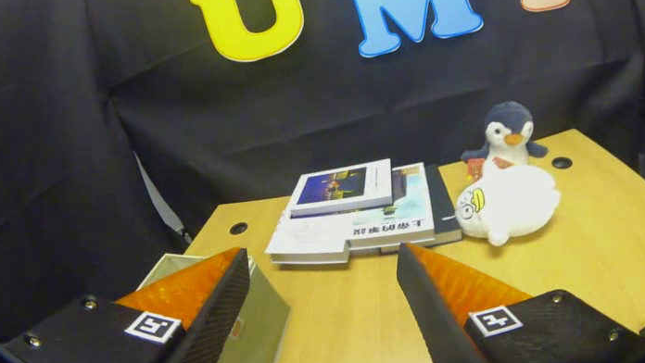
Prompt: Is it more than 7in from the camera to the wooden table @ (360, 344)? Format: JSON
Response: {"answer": true}

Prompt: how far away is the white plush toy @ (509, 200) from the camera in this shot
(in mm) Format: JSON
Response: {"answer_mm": 453}

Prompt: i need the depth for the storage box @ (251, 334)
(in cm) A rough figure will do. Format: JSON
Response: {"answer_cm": 40}

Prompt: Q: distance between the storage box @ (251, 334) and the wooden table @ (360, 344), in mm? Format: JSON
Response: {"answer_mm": 167}

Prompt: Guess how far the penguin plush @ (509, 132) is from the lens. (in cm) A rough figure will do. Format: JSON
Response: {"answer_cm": 50}

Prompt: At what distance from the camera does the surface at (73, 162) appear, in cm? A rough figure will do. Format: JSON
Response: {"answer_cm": 73}

